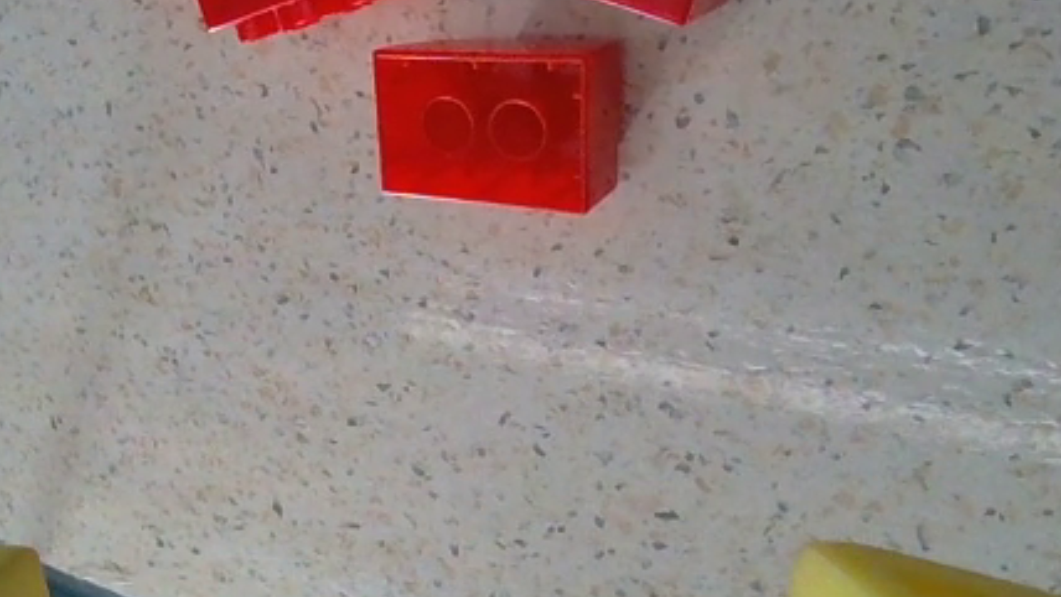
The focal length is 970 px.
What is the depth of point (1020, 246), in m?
0.176
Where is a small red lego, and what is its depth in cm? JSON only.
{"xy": [487, 122], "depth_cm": 19.9}
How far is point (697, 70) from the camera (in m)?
0.196
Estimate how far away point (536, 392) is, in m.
0.239
